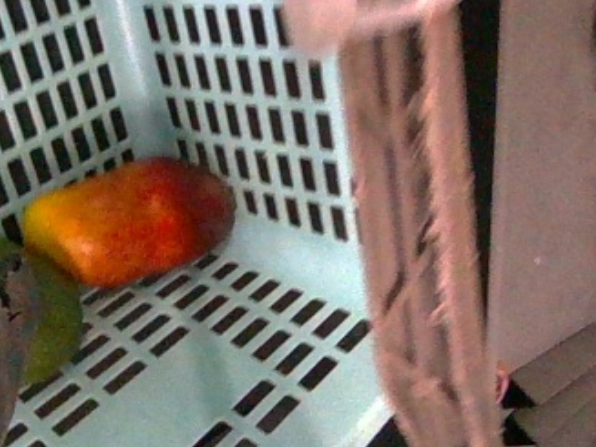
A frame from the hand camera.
If the mango located at (132, 221) were moved to the opposite side of the gripper, would it then be to the right of the gripper from the camera's view?
(a) no
(b) yes
b
Suppose the handle located at (403, 238) was accidentally set down in the mango located at (132, 221)'s spot. To return it, should it go right or left in this view?
(a) left
(b) right
b
If the image were mistakenly rotated a full 360 degrees, which side of centre would the handle located at (403, 238) land on, left or right?
(a) left
(b) right
b
